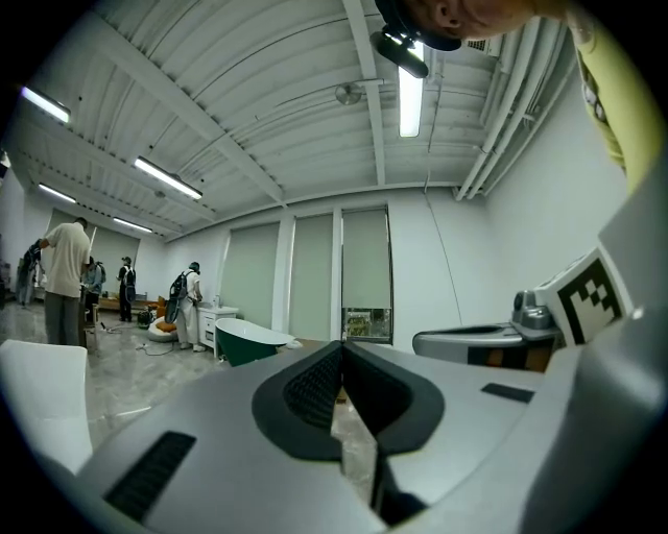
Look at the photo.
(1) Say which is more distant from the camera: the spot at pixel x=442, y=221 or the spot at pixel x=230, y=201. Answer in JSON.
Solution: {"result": "spot at pixel x=230, y=201"}
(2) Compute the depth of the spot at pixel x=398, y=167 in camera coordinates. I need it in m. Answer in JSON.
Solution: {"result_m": 1.92}
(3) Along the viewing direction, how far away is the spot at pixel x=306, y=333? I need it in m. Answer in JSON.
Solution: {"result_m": 2.32}
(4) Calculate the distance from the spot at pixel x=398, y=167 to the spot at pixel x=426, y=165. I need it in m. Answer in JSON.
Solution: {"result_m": 0.41}
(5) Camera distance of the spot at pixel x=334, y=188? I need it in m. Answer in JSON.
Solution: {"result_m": 2.30}
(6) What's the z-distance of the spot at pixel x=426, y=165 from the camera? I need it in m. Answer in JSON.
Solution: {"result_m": 1.80}
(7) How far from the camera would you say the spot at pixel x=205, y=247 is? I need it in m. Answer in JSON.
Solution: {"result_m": 3.25}
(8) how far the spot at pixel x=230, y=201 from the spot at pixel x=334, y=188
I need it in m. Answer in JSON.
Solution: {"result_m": 2.15}
